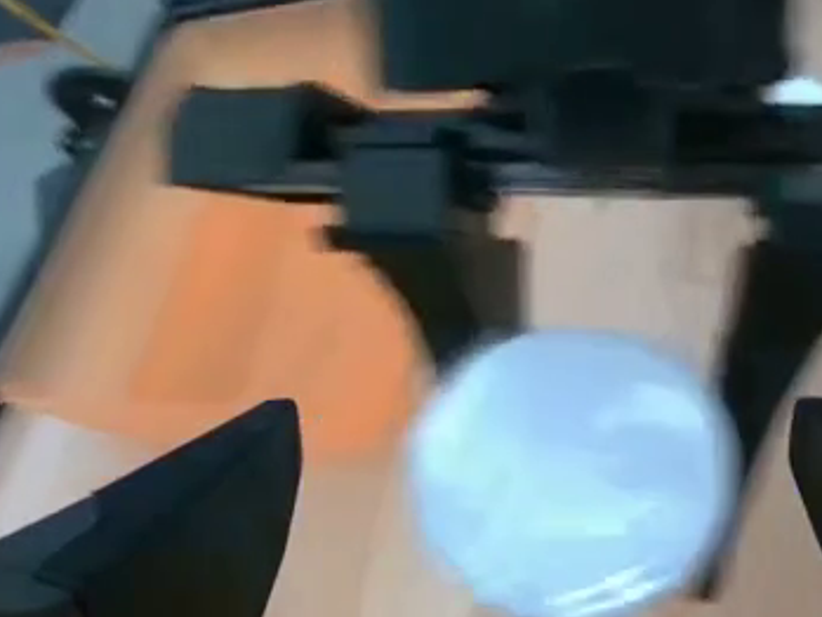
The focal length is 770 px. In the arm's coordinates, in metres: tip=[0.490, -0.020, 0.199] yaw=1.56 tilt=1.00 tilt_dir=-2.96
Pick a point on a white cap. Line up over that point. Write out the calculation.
White cap: pixel (575, 448)
Where the gripper would land: (550, 437)
Gap right in the picture ≈ 0.004 m
Gap up in the picture ≈ -0.004 m
Picture right, in the arm's axes = (cos(yaw), sin(yaw)) = (cos(1.56), sin(1.56)) = (0.011, 1.000)
Picture up, in the arm's axes = (-sin(yaw), cos(yaw)) = (-1.000, 0.011)
Move = gap right × picture right + gap up × picture up = 0.004 × (0.011, 1.000) + (-0.004) × (-1.000, 0.011) = (0.004, 0.004) m
Goal = tip + move = (0.490, -0.020) + (0.004, 0.004) = (0.494, -0.016) m
Length of the move = √(0.004² + 0.004²) = 0.006 m
Lined up to begin with (within 0.02 m)? 0.006 < 0.02, so yes
